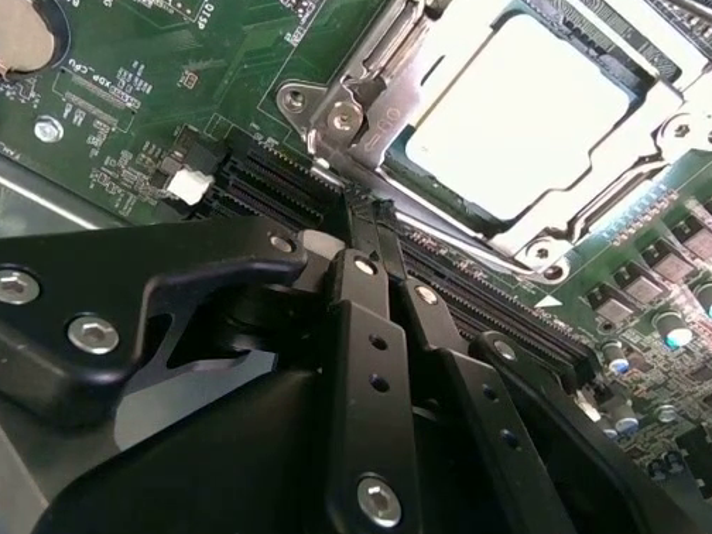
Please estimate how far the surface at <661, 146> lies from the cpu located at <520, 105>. 39mm
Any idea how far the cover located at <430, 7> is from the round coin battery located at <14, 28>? 98mm
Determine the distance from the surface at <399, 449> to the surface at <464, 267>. 110mm
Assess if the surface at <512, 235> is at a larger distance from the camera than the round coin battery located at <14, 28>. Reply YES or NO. YES
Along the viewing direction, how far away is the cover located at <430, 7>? 126mm
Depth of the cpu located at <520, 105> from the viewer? 136mm
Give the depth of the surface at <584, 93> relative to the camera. 135mm
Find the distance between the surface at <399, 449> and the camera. 72mm
